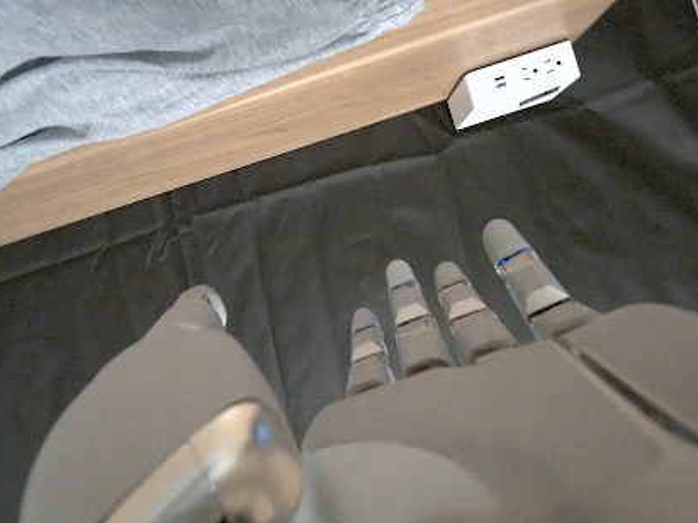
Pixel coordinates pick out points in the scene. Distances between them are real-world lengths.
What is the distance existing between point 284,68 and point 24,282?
49.9 centimetres

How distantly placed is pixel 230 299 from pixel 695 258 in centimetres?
66.0

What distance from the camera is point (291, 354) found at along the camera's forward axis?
0.52 meters

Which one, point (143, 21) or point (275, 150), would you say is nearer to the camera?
point (143, 21)

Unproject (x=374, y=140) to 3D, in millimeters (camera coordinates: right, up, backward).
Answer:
(35, 164, -572)

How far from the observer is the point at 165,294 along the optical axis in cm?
52.1

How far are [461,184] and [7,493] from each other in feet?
2.53

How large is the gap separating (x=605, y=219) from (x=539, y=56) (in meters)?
0.23

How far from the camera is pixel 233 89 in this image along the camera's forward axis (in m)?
0.30

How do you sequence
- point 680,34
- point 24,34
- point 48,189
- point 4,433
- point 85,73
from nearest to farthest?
1. point 24,34
2. point 85,73
3. point 48,189
4. point 4,433
5. point 680,34

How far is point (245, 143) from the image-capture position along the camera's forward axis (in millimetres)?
484

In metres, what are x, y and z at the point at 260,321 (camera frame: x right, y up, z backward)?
(-0.128, -0.080, -0.527)

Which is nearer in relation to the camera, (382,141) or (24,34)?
(24,34)

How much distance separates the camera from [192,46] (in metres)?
0.22

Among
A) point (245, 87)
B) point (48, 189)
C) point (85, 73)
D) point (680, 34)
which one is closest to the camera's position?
point (85, 73)

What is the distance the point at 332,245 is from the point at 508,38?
0.31m

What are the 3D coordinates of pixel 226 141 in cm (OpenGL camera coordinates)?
(-15.4, 13.6, -46.5)

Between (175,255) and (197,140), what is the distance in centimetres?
17.1

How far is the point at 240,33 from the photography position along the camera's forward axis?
0.720ft

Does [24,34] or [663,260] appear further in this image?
[663,260]

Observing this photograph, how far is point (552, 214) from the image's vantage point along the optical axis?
0.58m

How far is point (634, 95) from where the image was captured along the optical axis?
1.973ft

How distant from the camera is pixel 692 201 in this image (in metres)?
0.59
